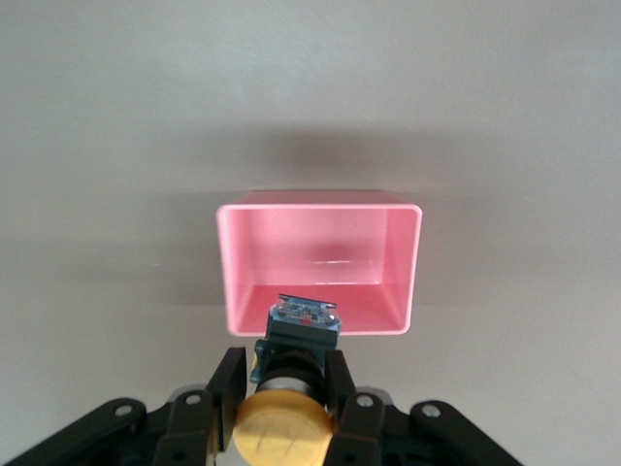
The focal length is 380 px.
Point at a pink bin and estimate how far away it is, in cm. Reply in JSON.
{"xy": [342, 248], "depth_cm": 34.9}
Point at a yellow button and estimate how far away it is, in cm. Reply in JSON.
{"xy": [283, 429], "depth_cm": 13.0}
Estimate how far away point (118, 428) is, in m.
0.100
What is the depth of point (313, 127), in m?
0.312
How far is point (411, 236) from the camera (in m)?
0.279
